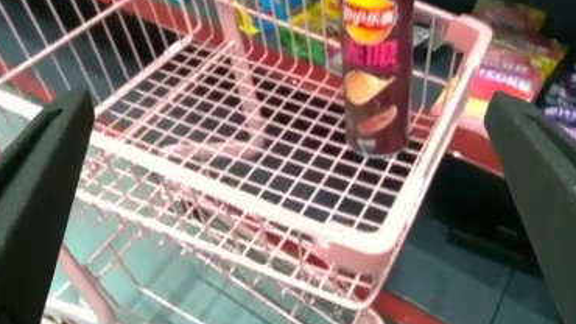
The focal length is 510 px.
distance from camera to the chip can near (375, 44)? No need to be exact.
~18 inches

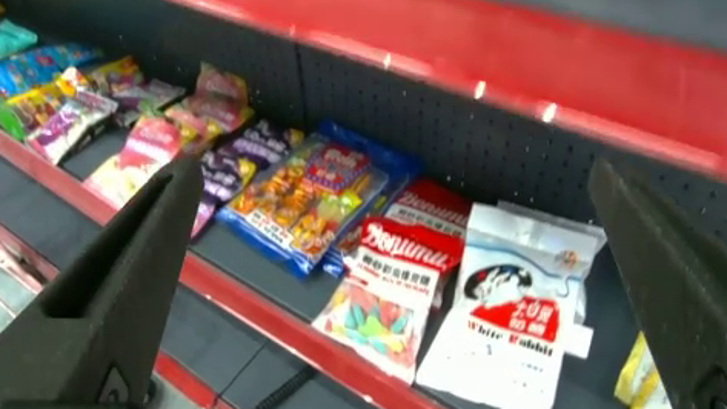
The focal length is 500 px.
distance from camera to pixel (584, 379)? No need to be exact.
~21 inches

